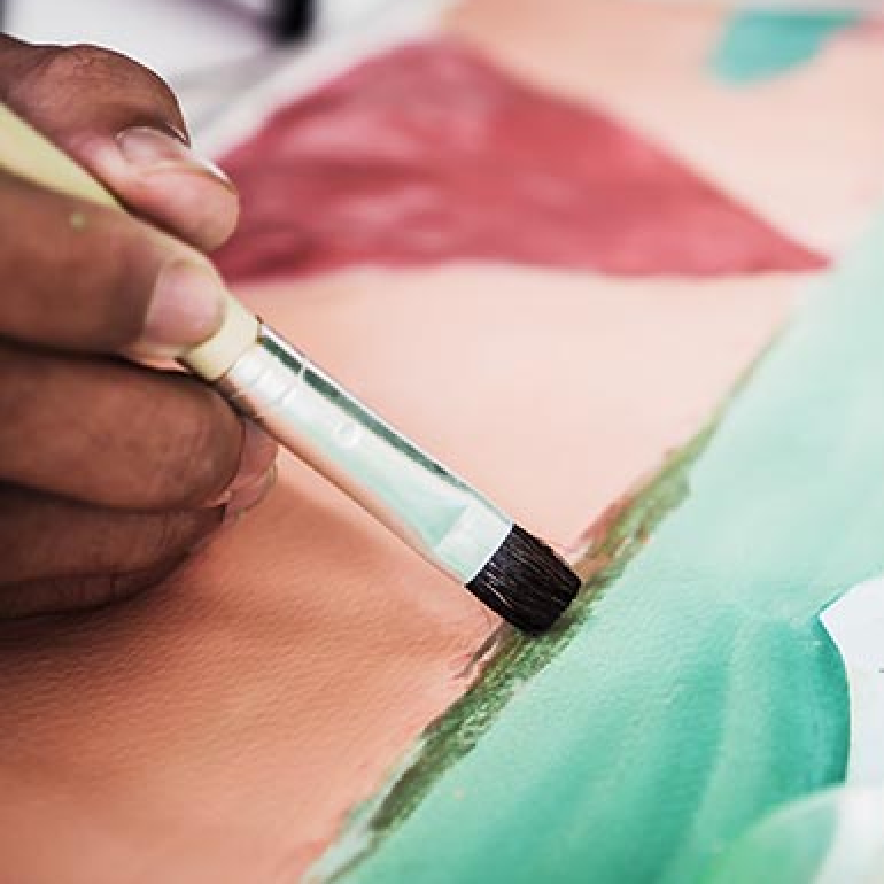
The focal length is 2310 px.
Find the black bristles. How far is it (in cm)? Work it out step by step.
Pixel: (526, 582)
Edge pixels: (492, 559), (563, 609)
Size in pixels = sqrt((563 - 492)^2 + (609 - 559)^2) = 87 px
Physical size: about 1.0 cm
Distance = focal length * physical size / size in pixels = 2310 * 1.0 / 87 = 26.6 cm
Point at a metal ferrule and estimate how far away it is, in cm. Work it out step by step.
Pixel: (366, 458)
Edge pixels: (239, 359), (490, 556)
Size in pixels = sqrt((490 - 239)^2 + (556 - 359)^2) = 319 px
Physical size: about 3.7 cm
Distance = focal length * physical size / size in pixels = 2310 * 3.7 / 319 = 26.8 cm
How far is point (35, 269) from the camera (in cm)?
23.6
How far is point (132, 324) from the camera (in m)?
0.244
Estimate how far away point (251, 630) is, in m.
0.277
